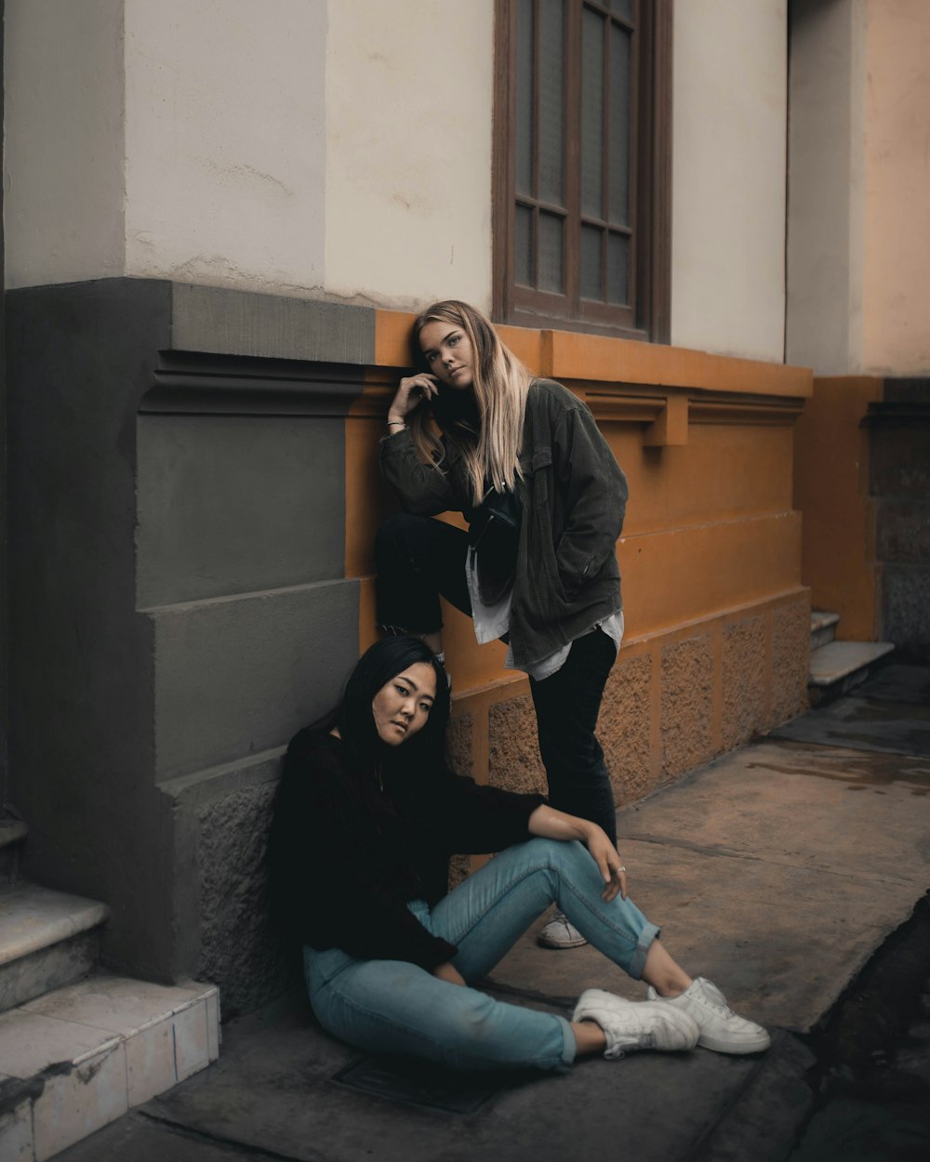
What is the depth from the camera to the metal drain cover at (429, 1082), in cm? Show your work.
Edges: (335, 1072), (492, 1099)
Real span across the line of sight: about 36.6 cm
Span in the image = sqrt((492 - 335)^2 + (1099 - 1072)^2) = 159 px
Focal length: about 1350 px
Depth = focal length * real span / span in the image = 1350 * 36.6 / 159 = 310.8 cm
